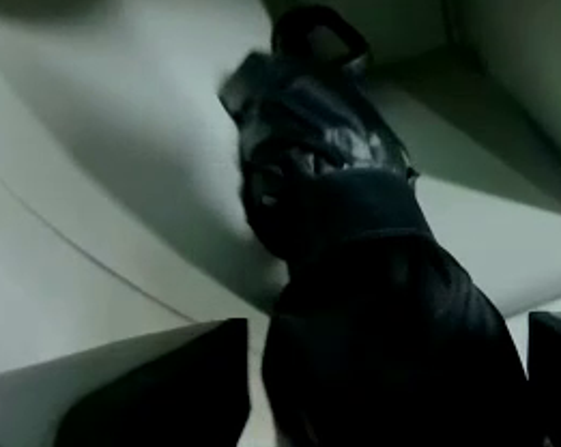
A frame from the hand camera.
Q: For this photo, is the spot at (516, 301) or the spot at (523, 172) closer to the camera?
A: spot at (516, 301)
Q: Please tell me the depth of the spot at (559, 134) as seen from the camera. (in inches) Number only.
A: 7.2
Q: Depth of the spot at (385, 78) from the viewer (inches)? Number only.
A: 15.9
Q: Give me the depth of the spot at (510, 112). (in inches) Number only.
A: 10.3
Q: How far does the spot at (555, 297) sit from the spot at (559, 134) (inches)? Number only.
A: 5.1
